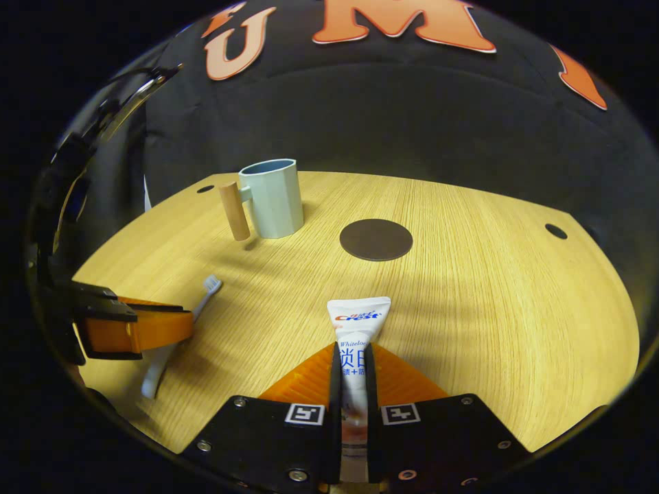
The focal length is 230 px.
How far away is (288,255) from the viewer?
25.5 cm

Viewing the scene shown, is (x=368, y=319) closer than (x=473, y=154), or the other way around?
(x=368, y=319)

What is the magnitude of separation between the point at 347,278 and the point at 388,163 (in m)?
0.340

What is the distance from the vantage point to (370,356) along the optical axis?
4.49 inches

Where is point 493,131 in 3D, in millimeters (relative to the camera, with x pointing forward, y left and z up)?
(267, -297, 253)

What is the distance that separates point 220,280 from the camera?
0.225m

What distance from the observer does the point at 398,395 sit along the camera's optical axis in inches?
2.91

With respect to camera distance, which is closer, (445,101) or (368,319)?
(368,319)

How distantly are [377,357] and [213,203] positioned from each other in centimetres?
47.3

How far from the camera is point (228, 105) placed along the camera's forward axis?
1.464ft

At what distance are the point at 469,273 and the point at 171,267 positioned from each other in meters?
0.386

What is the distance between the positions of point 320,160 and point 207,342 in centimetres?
47.6

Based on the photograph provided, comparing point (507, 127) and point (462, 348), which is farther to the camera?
point (507, 127)

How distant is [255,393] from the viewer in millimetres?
123

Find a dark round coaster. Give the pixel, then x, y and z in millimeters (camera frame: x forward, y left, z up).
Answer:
[377, 239], at (263, -58, 10)

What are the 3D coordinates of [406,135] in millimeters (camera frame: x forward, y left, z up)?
(365, -145, 253)

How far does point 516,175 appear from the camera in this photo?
30.3 centimetres

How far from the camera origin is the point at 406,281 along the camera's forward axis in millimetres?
203

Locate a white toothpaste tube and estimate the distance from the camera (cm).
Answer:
(357, 322), 15.1 cm
